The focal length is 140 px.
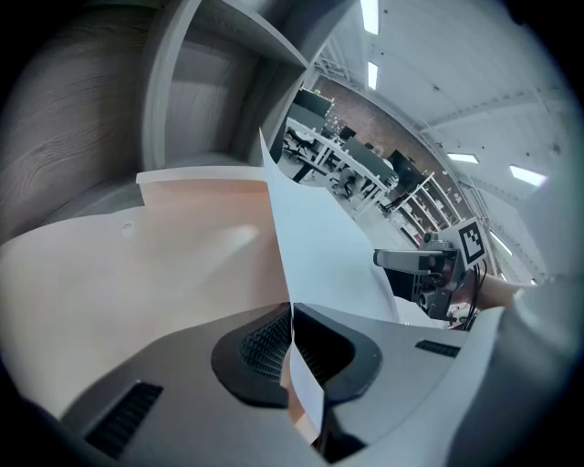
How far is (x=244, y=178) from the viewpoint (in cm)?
20.2

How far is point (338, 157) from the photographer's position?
6.014 ft

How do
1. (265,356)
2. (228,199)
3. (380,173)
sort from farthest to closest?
(380,173), (228,199), (265,356)

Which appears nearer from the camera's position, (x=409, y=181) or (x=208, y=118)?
(x=208, y=118)

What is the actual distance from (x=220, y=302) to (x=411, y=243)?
4.874 meters

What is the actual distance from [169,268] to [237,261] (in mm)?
85

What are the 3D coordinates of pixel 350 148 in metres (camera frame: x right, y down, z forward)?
(0.885, -1.263, 1.709)

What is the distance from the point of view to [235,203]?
219 millimetres

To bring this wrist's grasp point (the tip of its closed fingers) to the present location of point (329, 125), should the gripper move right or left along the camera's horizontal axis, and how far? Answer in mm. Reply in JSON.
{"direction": "right", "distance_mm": 621}

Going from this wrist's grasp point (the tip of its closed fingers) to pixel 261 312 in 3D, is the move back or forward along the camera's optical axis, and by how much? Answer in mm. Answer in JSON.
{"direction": "back", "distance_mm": 21}

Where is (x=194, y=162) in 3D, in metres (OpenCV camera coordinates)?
(-0.220, -0.169, 0.262)

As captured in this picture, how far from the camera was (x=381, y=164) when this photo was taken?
1649 millimetres

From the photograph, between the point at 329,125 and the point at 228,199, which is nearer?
the point at 228,199

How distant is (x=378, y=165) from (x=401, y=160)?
2511 mm

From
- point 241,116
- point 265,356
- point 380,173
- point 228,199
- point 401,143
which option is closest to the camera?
point 265,356

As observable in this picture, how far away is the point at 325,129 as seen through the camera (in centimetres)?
183.2

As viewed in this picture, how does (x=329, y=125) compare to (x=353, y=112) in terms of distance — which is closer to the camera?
(x=329, y=125)

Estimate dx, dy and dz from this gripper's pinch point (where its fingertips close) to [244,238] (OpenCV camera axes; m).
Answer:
(-0.075, -0.049, 0.088)

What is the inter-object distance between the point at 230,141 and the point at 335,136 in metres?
2.226

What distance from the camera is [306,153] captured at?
285.2 centimetres

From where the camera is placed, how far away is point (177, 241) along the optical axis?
5.79 inches

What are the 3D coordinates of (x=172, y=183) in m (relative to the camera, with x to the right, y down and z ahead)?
(-0.151, -0.067, 0.141)

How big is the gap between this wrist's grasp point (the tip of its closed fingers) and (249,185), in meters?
0.188

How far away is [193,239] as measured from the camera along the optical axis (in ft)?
0.527

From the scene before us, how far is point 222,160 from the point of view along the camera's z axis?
0.310 meters

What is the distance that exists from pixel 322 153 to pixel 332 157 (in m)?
1.702

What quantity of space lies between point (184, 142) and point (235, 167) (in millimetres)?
179
